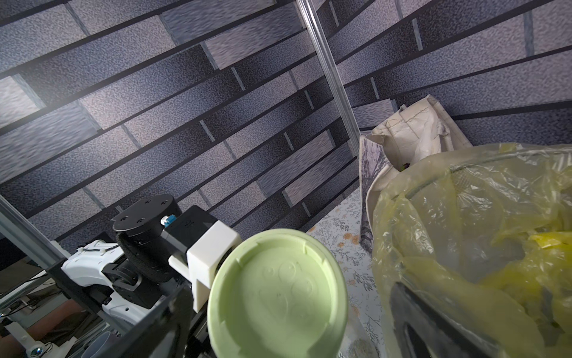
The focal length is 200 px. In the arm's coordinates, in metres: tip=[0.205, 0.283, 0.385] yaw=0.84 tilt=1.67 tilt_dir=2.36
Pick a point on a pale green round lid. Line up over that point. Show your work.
Pale green round lid: pixel (277, 311)
Going straight down, the gripper lands at: (310, 327)
Error right in the picture: about -0.014 m
Error up in the picture: about 0.007 m
Picture right, in the arm's axes = (cos(yaw), sin(yaw)) = (cos(0.84), sin(0.84)) = (0.667, 0.745)
Picture up, in the arm's axes = (-sin(yaw), cos(yaw)) = (-0.745, 0.667)
Move = error right * picture right + error up * picture up = -0.014 * (0.667, 0.745) + 0.007 * (-0.745, 0.667) = (-0.015, -0.006) m
Goal = tip + move = (0.205, 0.283) + (-0.015, -0.006) = (0.190, 0.277) m
Distance to move = sqrt((-0.015)^2 + (-0.006)^2) = 0.016 m
Lined up before moving (within 0.02 m)? 0.016 < 0.02, so yes
